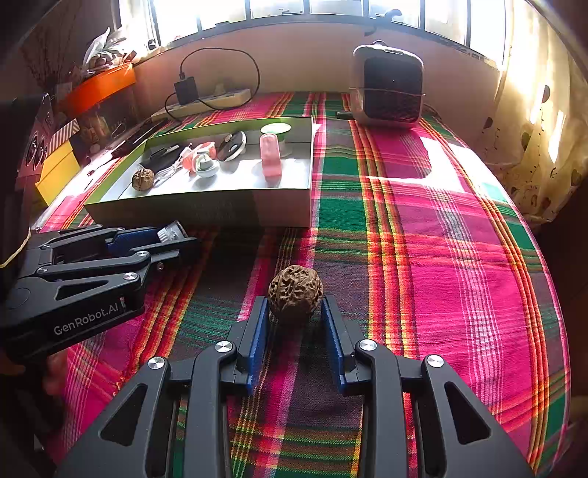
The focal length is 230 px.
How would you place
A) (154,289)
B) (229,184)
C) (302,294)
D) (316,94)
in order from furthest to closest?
(316,94)
(229,184)
(154,289)
(302,294)

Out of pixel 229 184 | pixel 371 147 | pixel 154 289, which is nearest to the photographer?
pixel 154 289

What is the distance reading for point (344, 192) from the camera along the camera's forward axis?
195 millimetres

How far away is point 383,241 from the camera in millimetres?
156

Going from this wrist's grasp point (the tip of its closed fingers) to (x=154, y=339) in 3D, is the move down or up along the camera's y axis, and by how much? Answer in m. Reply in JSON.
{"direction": "down", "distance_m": 0.024}

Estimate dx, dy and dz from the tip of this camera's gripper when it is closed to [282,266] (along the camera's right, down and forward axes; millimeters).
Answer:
(-8, -24, 21)

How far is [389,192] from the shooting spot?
0.193 meters

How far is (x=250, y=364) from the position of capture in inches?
2.86

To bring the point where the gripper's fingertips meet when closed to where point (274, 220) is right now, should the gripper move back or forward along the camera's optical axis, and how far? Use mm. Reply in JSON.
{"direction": "forward", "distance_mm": 37}

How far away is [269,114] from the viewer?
355mm

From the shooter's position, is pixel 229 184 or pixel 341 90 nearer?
pixel 229 184

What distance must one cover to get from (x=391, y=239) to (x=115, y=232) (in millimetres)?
205

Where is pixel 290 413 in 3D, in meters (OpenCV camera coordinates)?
(-0.001, 0.084, 0.091)

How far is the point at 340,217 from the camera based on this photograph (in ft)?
0.574

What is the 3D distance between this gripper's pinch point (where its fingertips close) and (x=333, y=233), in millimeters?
65

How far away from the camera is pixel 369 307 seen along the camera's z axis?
127 millimetres

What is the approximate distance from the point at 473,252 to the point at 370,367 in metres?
0.148

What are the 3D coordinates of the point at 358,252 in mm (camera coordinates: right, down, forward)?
(46, 4, 152)

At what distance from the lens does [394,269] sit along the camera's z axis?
14.1cm

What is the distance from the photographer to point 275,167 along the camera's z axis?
0.653ft

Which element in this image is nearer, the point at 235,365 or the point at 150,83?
the point at 235,365

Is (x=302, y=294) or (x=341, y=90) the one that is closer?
(x=302, y=294)

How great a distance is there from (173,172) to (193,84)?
367 mm

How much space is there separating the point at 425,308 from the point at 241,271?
0.406 feet

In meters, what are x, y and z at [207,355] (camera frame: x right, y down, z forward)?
(-0.031, 0.040, 0.072)

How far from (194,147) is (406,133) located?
31.5 cm

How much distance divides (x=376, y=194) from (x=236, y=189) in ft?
0.401
